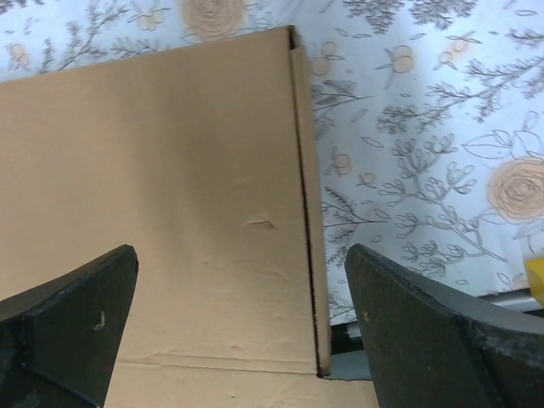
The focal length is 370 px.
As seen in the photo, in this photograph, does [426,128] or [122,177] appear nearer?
[122,177]

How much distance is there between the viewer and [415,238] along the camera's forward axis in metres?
0.247

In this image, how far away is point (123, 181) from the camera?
0.657 feet

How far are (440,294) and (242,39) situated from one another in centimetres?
13.9

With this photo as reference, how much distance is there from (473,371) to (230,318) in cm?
15.6

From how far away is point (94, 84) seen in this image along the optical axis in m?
0.190

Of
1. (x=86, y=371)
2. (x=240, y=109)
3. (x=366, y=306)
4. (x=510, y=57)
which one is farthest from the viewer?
(x=510, y=57)

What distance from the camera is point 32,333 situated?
73 millimetres

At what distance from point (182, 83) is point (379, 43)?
11.8 cm

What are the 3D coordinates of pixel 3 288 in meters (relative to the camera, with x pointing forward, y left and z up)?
(0.234, 0.183, -0.058)

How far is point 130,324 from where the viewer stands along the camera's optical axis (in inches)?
8.74

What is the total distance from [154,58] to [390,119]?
0.142 m

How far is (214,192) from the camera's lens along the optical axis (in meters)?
0.193

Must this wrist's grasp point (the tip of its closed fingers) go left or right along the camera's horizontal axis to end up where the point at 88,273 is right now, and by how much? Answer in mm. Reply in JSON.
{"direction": "left", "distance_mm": 42}

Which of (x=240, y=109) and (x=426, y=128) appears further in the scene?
(x=426, y=128)

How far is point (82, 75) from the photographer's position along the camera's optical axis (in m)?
0.190

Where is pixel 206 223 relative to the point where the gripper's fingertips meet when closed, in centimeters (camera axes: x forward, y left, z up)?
(4.9, 2.3, 0.9)

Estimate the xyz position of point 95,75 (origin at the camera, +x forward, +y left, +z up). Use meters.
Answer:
(0.189, 0.094, 0.069)

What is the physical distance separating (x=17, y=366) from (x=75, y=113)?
0.163 m

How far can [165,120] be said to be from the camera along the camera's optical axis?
0.188m

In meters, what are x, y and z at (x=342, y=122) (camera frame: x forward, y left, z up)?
(0.235, -0.043, 0.051)

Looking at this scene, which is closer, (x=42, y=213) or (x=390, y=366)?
(x=390, y=366)

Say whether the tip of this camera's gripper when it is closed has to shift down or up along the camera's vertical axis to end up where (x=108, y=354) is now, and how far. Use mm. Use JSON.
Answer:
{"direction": "down", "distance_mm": 28}

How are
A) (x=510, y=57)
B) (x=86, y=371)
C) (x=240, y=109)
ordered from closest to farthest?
(x=86, y=371), (x=240, y=109), (x=510, y=57)

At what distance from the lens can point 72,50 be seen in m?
0.250

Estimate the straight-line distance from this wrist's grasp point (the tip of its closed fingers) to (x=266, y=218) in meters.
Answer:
0.046

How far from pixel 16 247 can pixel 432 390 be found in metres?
0.246
